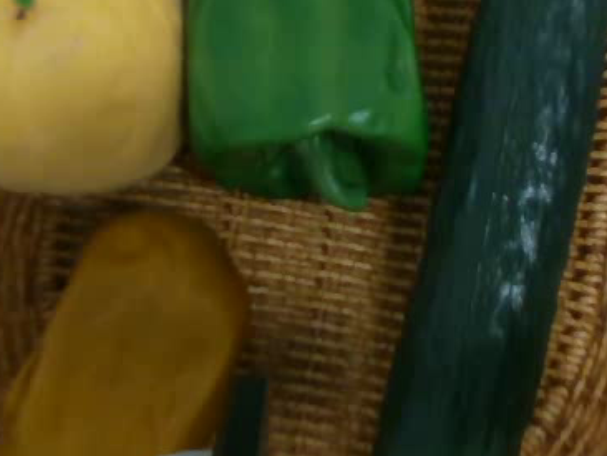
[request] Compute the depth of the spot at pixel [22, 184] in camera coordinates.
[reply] 268 mm
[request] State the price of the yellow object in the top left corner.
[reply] Can't tell from a photo
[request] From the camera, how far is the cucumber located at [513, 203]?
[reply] 261 mm
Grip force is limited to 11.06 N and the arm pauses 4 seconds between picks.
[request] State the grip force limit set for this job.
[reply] The grip force limit is 11.06 N.
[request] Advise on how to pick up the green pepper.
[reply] Grip it gently around its sides and avoid pulling on the stem.
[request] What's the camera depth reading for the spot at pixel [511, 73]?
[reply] 266 mm
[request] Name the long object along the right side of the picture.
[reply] A dark green cucumber
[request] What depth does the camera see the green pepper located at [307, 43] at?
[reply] 254 mm
